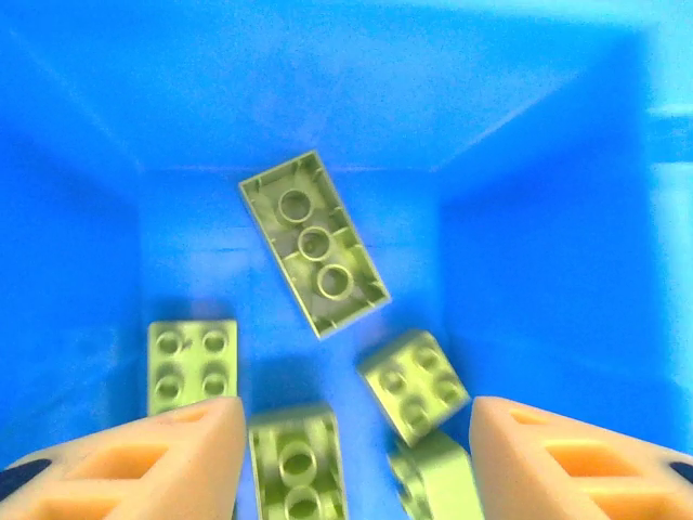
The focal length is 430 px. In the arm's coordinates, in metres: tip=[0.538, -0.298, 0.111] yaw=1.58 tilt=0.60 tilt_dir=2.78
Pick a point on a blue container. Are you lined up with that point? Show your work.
Blue container: pixel (541, 217)
Going straight down, the gripper lands at: (307, 367)
Gap right in the image ≈ 0.066 m
Gap up in the image ≈ 0.053 m
Image right, in the arm's axes = (cos(yaw), sin(yaw)) = (cos(1.58), sin(1.58)) = (-0.009, 1.000)
Image up, in the arm's axes = (-sin(yaw), cos(yaw)) = (-1.000, -0.009)
Move = gap right × image right + gap up × image up = 0.066 × (-0.009, 1.000) + 0.053 × (-1.000, -0.009) = (-0.054, 0.066) m
Target = tip + move = (0.538, -0.298) + (-0.054, 0.066) = (0.484, -0.232) m
Distance to move = √((-0.054)² + 0.066²) = 0.085 m
Lined up (within 0.02 m)? 0.085 ≥ 0.02, so no
